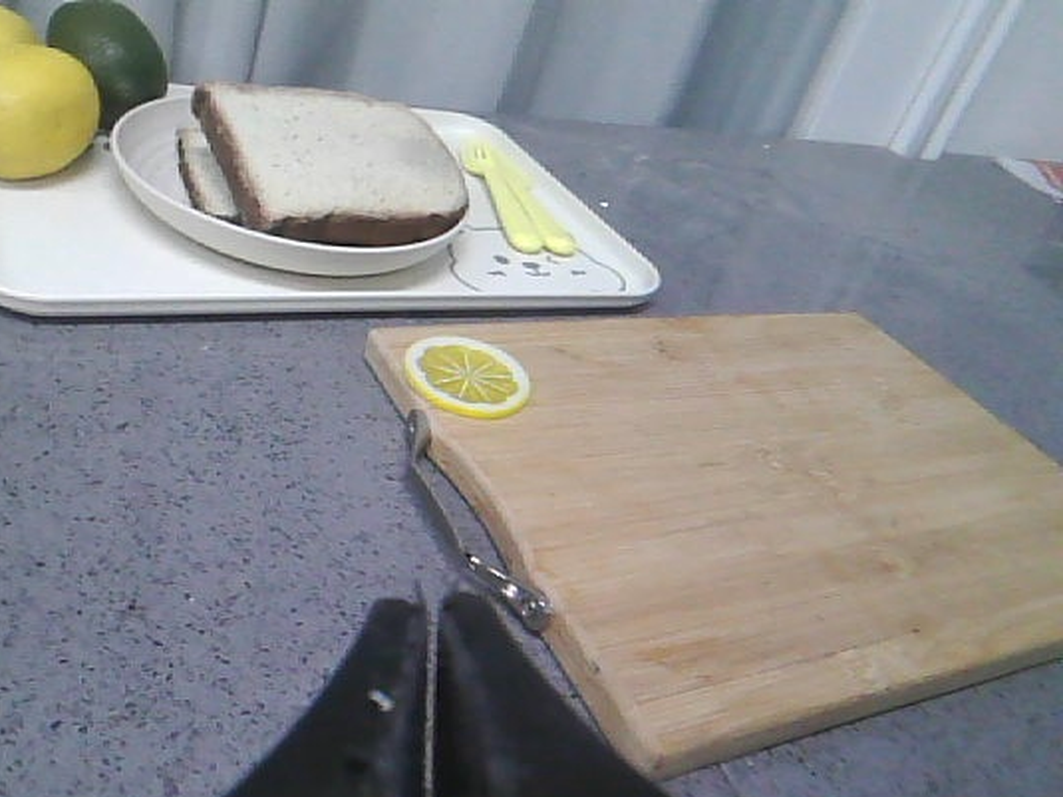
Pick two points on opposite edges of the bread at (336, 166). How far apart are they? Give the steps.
Physical span ≈ 13.6 cm
Opposite edges: (217, 158), (461, 176)
Apparent span = √((461 − 217)² + (176 − 158)²) = 245 px
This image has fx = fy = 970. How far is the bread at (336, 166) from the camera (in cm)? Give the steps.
Distance = focal length × physical span ÷ apparent span = 970 × 13.6 ÷ 245 = 53.8 cm
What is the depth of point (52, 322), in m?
0.423
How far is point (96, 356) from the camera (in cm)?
41.1
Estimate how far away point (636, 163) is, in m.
0.786
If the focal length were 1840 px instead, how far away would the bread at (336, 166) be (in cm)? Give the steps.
Distance = focal length × physical span ÷ apparent span = 1840 × 13.6 ÷ 245 = 102.1 cm
